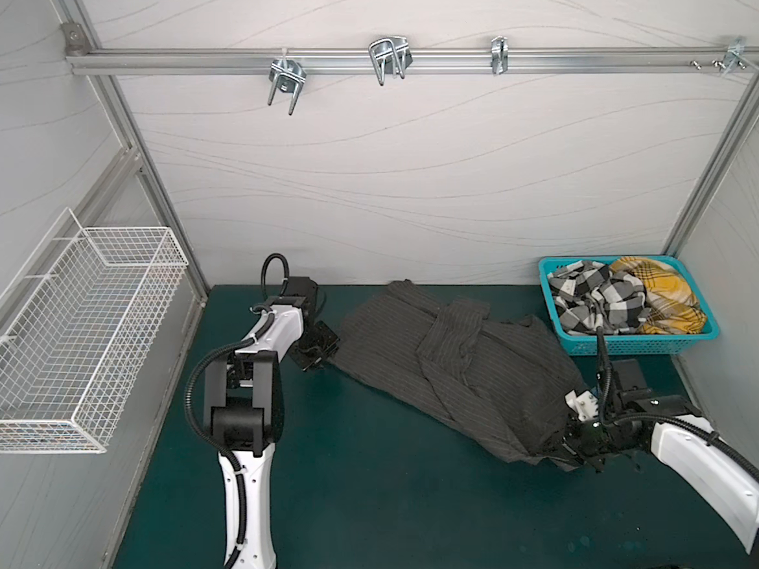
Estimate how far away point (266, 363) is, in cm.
62.7
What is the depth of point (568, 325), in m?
1.093
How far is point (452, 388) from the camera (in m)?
1.029
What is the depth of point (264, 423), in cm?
62.0
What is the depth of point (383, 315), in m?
1.190
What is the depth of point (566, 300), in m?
1.151
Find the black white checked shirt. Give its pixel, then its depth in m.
(591, 297), 1.117 m
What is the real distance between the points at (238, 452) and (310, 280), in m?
0.411
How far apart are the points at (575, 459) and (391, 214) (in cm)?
67.1
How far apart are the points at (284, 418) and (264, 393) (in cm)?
7.6
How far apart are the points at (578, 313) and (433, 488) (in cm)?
52.1
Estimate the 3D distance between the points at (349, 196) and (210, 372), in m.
0.591
